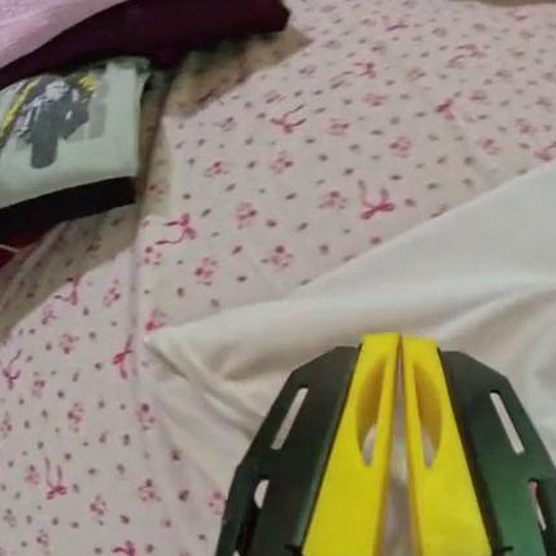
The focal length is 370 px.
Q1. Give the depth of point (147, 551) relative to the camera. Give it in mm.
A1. Close to 188mm.

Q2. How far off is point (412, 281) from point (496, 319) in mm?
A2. approx 54mm

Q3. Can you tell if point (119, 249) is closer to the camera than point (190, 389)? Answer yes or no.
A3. no

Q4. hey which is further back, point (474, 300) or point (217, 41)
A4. Looks like point (217, 41).

